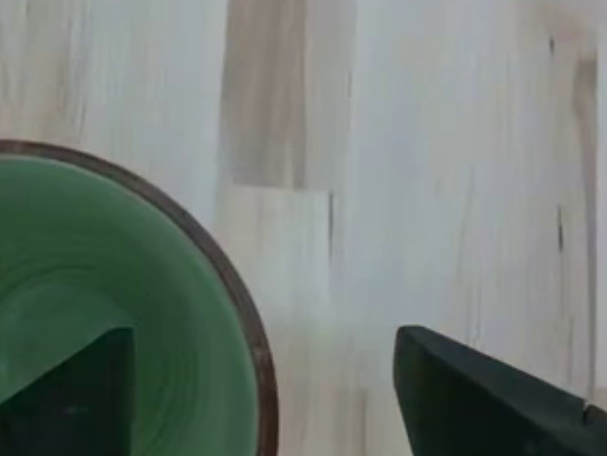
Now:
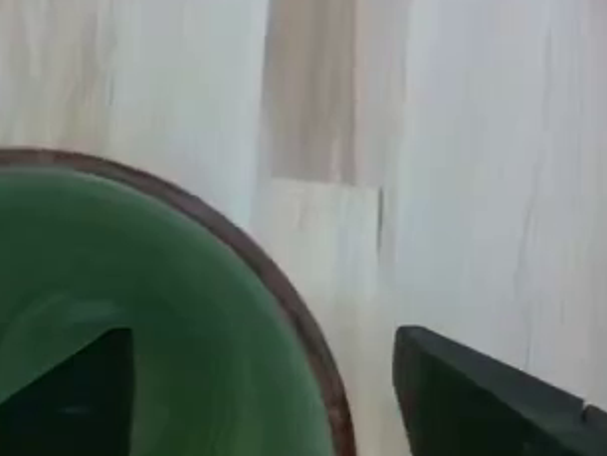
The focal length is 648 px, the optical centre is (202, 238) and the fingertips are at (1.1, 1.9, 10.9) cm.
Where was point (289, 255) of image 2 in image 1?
[247, 256]
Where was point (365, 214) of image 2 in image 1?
[317, 216]
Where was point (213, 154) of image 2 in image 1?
[177, 166]
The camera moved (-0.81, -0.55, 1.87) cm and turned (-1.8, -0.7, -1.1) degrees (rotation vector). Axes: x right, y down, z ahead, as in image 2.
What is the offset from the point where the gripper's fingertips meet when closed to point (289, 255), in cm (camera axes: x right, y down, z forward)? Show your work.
Same point in image 1: (247, 256)
Lens distortion: small
Without the rotation = (247, 256) rotated by (1.8, 0.7, 1.1) degrees = (255, 237)
Disparity in x = 255 − 289 = -34 px
Pixels from centre = 255 − 202 = 53 px
Depth = (focal length × move right − pixels from centre × move ahead) / disparity = (648 × (-0.81) − 53 × 1.87) / (-34) = (-524.88 − 99.11) / (-34) = -623.99 / (-34) = 18.4 cm
Right of the camera = (x − centre x) × depth / focal length = (289 − 202) × 18.4 / 648 = 2.5 cm
Down from the camera = (y − centre y) × depth / focal length = (255 − 238) × 18.4 / 648 = 0.5 cm
From the fingertips = (right, down, depth) − fingertips = (2.5, 0.5, 18.4) − (1.1, 1.9, 10.9) = (1.4, -1.4, 7.5) cm
Between the fingers? no
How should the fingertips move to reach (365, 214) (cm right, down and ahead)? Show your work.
Same point in image 1: (317, 216)
Lens distortion: small
Without the rotation = (317, 216) rotated by (1.8, 0.7, 1.1) degrees = (326, 198)
Disparity in x = 326 − 365 = -39 px
Pixels from centre = 326 − 202 = 124 px
Depth = (focal length × move right − pixels from centre × move ahead) / disparity = (648 × (-0.81) − 124 × 1.87) / (-39) = (-524.88 − 231.88) / (-39) = -756.76 / (-39) = 19.4 cm
Right of the camera = (x − centre x) × depth / focal length = (365 − 202) × 19.4 / 648 = 4.9 cm
Down from the camera = (y − centre y) × depth / focal length = (214 − 238) × 19.4 / 648 = -0.7 cm
From the fingertips = (right, down, depth) − fingertips = (4.9, -0.7, 19.4) − (1.1, 1.9, 10.9) = (3.8, -2.6, 8.5) cm
Between the fingers? no
